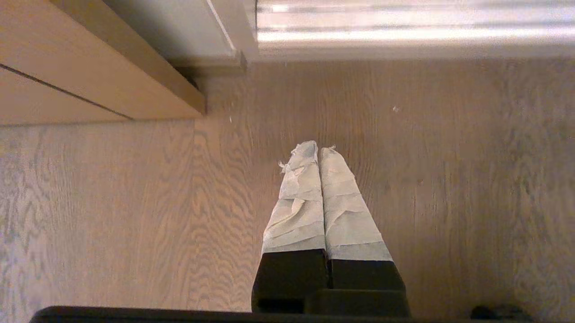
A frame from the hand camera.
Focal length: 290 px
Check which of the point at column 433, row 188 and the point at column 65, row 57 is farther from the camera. the point at column 433, row 188
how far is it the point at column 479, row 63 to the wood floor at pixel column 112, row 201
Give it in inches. 32.5in
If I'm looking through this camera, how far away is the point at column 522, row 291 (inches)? 22.2in
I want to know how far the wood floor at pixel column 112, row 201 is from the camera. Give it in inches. 24.2in
